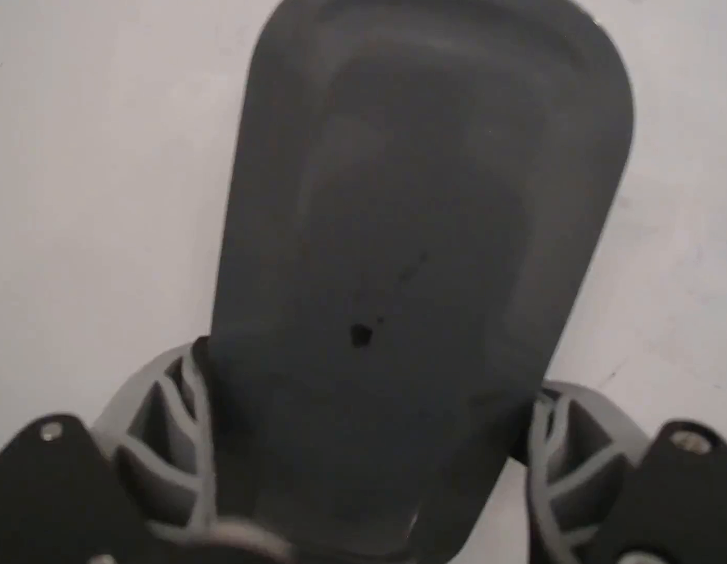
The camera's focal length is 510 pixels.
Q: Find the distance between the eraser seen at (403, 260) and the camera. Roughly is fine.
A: That's 9cm.
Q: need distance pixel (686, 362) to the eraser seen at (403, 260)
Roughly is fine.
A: Around 7cm, point to point.
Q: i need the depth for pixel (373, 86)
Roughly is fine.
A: I'd estimate 7cm.
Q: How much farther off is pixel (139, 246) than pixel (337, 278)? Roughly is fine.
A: Around 3cm, I think.
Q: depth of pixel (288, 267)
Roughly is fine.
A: Estimated at 9cm.
